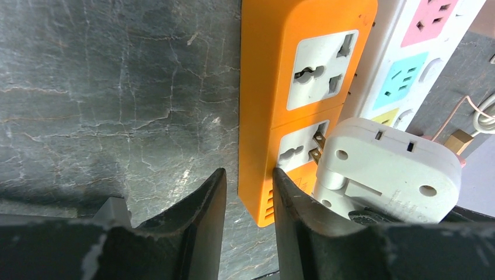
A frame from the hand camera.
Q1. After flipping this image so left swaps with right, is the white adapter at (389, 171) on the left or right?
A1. Left

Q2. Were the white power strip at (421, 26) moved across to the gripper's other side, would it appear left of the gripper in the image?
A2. Yes

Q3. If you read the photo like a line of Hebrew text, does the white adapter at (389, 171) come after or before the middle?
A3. Before

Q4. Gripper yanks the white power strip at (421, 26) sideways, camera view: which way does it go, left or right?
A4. Left

